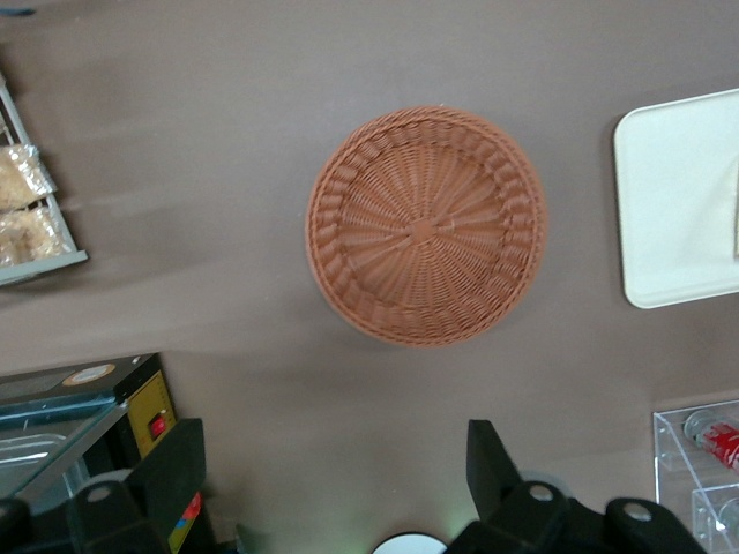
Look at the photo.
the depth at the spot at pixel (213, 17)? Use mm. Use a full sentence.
Looking through the camera, the spot at pixel (213, 17) is about 540 mm away.
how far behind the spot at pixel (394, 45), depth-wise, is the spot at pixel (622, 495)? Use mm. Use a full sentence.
From the viewpoint, the spot at pixel (622, 495) is farther than the spot at pixel (394, 45) by approximately 140 mm.
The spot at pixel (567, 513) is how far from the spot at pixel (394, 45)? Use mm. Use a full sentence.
From the spot at pixel (394, 45) to the spot at pixel (567, 513) it is 563 mm.
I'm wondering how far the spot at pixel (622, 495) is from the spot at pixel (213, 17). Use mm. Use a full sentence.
Measured in 3D, the distance from the spot at pixel (213, 17) to the spot at pixel (622, 495) is 883 mm.
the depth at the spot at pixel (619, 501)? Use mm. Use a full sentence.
The camera is separated from the spot at pixel (619, 501) by 101 mm.
